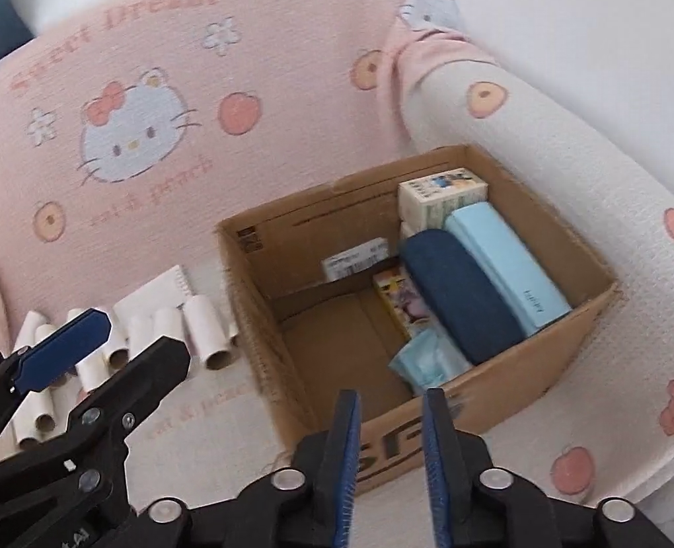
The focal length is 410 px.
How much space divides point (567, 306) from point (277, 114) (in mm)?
537

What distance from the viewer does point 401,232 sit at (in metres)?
0.514

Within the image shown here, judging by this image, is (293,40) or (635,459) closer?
(635,459)

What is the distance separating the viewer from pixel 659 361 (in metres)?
0.267

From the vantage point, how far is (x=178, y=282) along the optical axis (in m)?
0.623

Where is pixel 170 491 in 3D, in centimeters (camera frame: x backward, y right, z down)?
(-44.0, -22.3, 27.3)

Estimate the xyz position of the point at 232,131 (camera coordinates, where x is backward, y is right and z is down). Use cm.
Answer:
(-64.0, -17.9, -23.8)

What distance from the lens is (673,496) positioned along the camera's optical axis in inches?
12.76

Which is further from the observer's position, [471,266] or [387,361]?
[387,361]

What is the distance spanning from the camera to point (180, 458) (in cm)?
46.6

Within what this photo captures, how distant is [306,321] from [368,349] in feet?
0.316

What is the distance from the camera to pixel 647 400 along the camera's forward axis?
0.918ft

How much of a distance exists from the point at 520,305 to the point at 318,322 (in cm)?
28.6

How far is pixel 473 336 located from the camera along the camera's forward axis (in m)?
0.346

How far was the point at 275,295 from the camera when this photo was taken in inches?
21.08

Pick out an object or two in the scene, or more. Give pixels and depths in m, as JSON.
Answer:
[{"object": "small white carton", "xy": [443, 199], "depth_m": 0.428}, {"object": "armrest", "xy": [618, 179], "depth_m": 0.316}, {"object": "open cardboard box", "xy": [320, 205], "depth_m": 0.479}, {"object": "dark blue case", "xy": [462, 298], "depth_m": 0.369}, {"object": "white notepad", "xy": [162, 291], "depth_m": 0.611}, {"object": "blue tissue packet", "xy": [429, 361], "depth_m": 0.427}]

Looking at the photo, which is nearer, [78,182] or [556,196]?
[556,196]

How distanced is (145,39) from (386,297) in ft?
1.788
